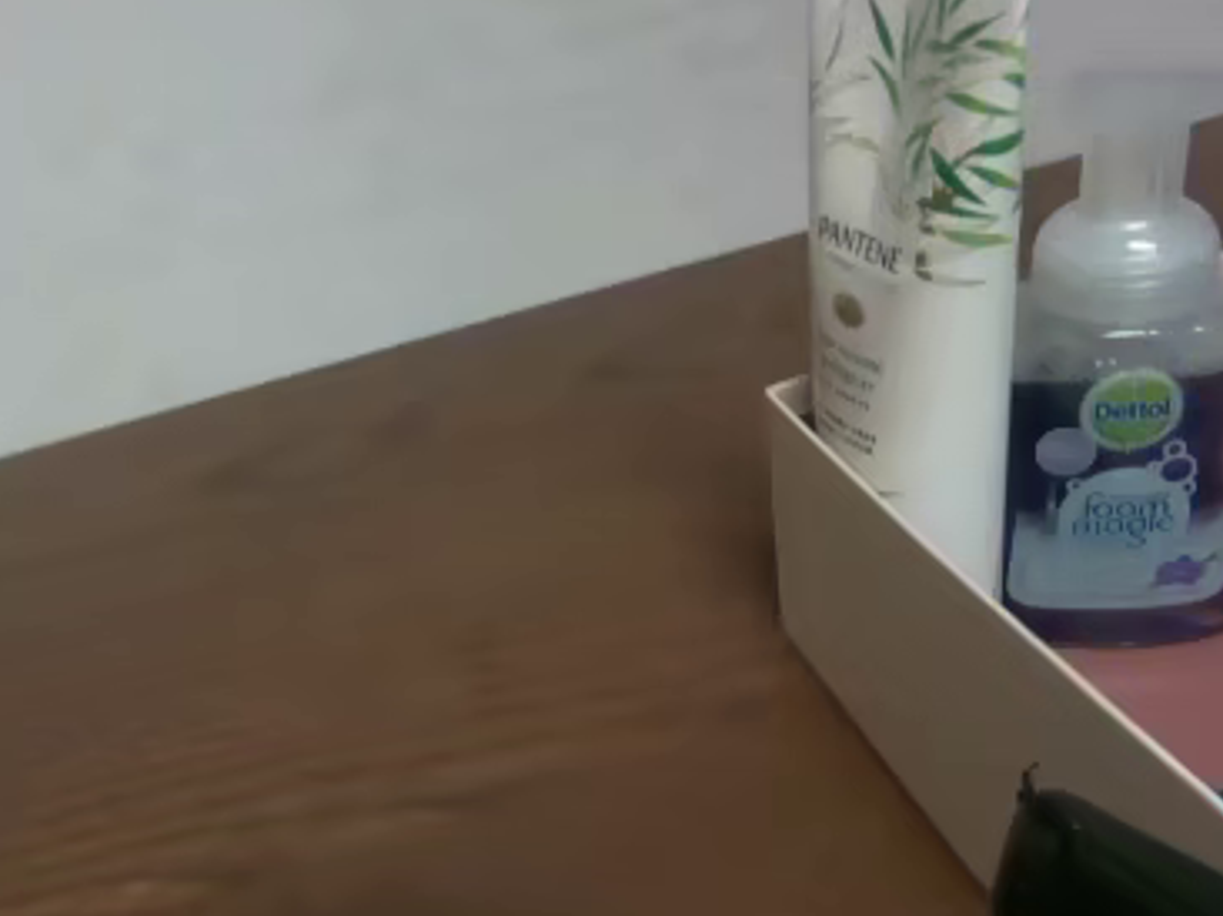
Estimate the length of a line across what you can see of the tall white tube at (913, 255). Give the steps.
Physical size ≈ 4.7 cm
Opposite edges: (812, 250), (1013, 260)
Size in the image = √((1013 − 812)² + (260 − 250)²) = 201 px
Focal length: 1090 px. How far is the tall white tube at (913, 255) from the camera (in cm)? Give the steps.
Depth = focal length × physical size / size in the image = 1090 × 4.7 / 201 = 25.5 cm
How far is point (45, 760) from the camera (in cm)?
37.7
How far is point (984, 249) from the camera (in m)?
0.23
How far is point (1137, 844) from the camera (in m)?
0.08
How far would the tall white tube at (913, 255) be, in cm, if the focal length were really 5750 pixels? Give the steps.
Depth = focal length × physical size / size in the image = 5750 × 4.7 / 201 = 134.5 cm
